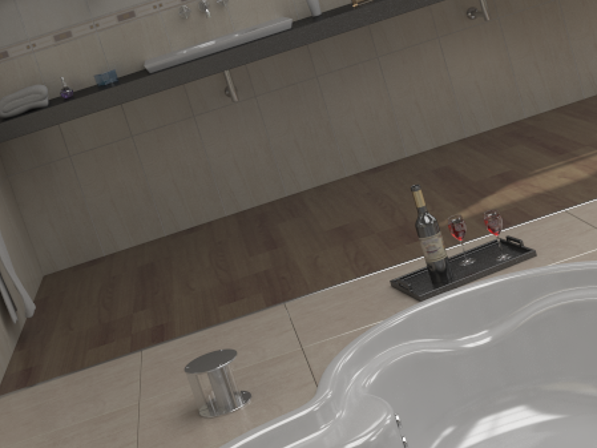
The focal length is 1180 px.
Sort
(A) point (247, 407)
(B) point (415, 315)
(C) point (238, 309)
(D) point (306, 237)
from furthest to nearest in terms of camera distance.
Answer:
1. (D) point (306, 237)
2. (C) point (238, 309)
3. (B) point (415, 315)
4. (A) point (247, 407)

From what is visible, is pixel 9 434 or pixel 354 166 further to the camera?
pixel 354 166

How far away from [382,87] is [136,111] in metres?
1.16

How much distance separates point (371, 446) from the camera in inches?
113

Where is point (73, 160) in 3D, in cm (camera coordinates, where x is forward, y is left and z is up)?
(547, 105, 30)

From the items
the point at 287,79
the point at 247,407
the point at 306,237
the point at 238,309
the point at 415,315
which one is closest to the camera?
the point at 247,407

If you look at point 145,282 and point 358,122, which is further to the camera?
point 358,122

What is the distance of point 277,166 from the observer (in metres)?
5.59

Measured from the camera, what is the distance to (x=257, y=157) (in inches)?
219

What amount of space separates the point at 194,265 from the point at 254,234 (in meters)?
0.34

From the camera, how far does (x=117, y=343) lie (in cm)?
410

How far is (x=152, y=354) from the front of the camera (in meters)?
3.86

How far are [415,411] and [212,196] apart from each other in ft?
7.95

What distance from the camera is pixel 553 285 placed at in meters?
3.42

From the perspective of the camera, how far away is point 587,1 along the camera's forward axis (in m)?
5.60

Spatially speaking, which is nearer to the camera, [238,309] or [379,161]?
[238,309]

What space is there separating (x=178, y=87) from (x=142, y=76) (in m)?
0.48

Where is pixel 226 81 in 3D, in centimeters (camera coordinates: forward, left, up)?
(523, 32, 63)

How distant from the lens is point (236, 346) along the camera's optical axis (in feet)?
12.1

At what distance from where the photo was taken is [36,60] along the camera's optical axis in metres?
5.36

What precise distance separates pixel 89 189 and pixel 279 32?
47.7 inches

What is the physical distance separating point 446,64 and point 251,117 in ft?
3.14

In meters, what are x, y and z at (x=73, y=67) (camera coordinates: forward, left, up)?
(5.39, 1.03, 0.72)
